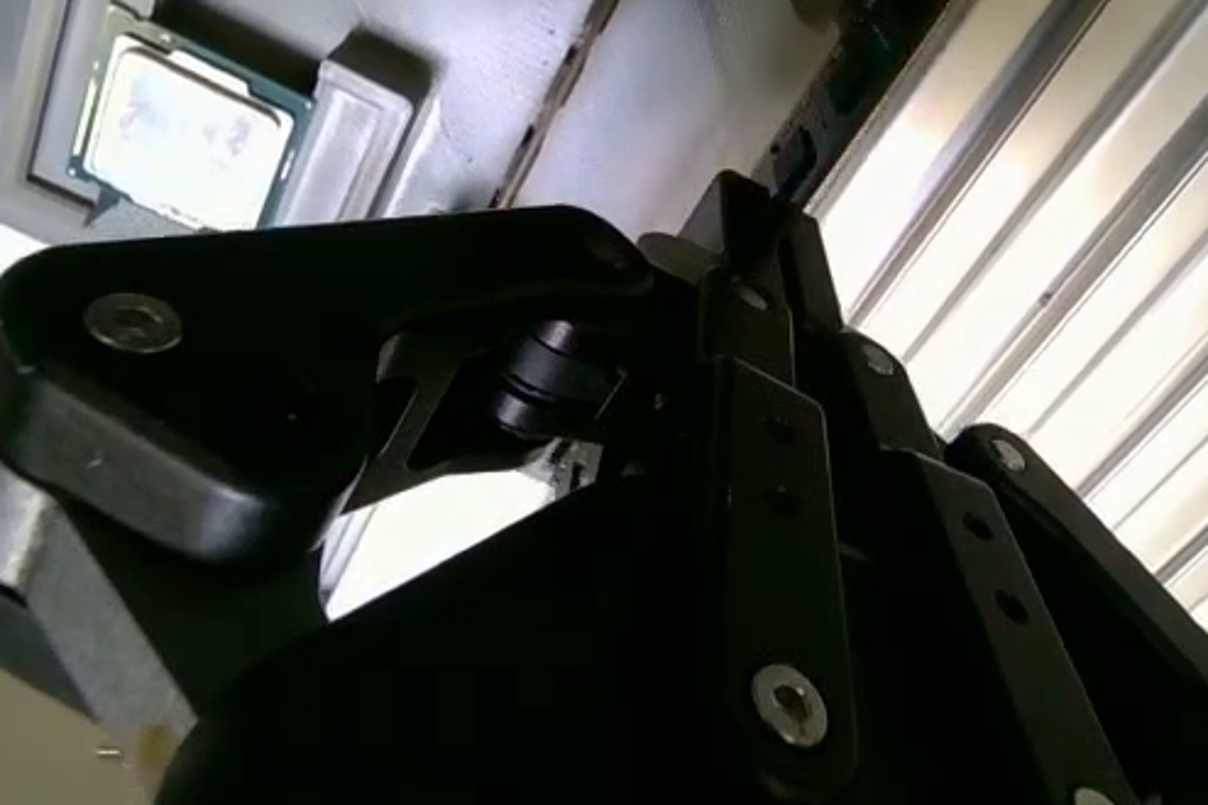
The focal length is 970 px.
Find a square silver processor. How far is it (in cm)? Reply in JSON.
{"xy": [187, 143], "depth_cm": 17.6}
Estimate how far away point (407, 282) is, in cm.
9.2
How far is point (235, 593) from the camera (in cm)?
6.8
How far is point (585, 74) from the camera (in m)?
0.183
